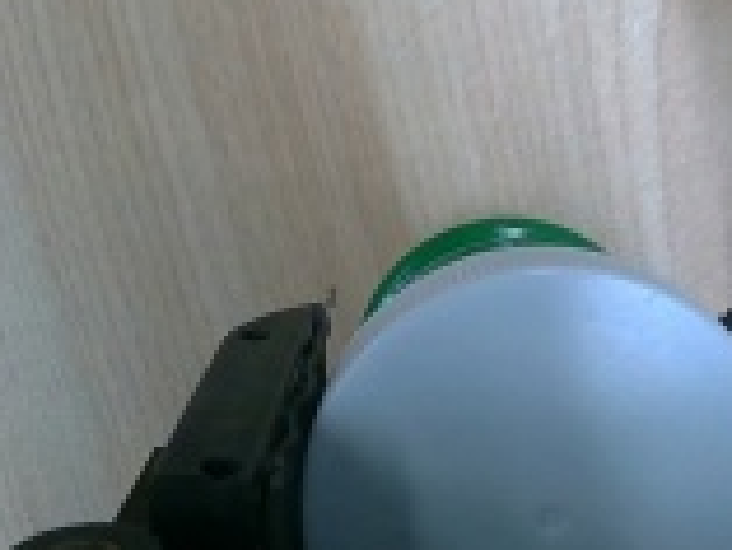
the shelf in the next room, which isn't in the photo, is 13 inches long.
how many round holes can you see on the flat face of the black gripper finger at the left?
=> two holes
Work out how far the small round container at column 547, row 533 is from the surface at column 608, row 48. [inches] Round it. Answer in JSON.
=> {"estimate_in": 3}
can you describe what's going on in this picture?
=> a black gripper finger is next to a round, pale blue-grey object with a shiny green edge showing behind it. they're above a light surface with a wood grain pattern, and the image is a bit blurry.
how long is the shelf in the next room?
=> the shelf in the next room is 13 inches long.
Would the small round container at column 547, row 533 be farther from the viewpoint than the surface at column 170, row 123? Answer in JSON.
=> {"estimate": false}
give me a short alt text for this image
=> black gripper beside a round grey-and-green object
